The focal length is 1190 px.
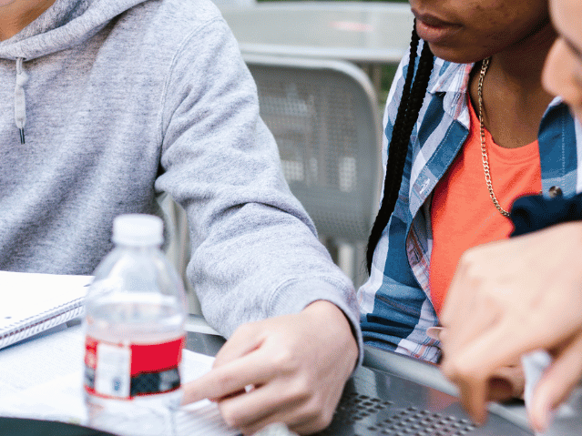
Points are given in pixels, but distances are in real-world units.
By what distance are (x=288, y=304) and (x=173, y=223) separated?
3.99 ft

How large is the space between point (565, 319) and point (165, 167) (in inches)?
33.9

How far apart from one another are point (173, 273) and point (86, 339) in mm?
149

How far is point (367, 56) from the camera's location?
2.60 metres

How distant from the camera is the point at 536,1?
4.48ft

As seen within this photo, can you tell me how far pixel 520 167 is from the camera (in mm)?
1477

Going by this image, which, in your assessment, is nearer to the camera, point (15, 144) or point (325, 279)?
point (325, 279)

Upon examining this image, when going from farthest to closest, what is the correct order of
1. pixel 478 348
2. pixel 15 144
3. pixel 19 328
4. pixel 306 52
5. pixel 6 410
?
pixel 306 52
pixel 15 144
pixel 19 328
pixel 6 410
pixel 478 348

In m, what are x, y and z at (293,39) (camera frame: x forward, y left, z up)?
(3.45, -0.01, 0.52)

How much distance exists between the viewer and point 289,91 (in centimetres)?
239

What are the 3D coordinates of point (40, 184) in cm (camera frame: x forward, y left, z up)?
(156, 33, 4)

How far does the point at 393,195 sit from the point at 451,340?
0.82m

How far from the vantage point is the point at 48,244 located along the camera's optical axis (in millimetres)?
1590

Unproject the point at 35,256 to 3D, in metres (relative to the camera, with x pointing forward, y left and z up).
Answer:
(1.59, 0.35, -0.05)

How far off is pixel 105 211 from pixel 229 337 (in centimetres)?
41

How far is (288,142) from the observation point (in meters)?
2.44

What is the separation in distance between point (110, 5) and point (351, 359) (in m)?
0.67

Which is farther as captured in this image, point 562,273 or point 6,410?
point 6,410

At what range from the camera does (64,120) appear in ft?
5.16

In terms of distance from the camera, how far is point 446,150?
1.56 meters

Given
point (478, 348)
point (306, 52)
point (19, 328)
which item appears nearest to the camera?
point (478, 348)

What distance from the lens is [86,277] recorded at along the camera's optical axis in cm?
134

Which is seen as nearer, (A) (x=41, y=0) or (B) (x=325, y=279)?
(B) (x=325, y=279)
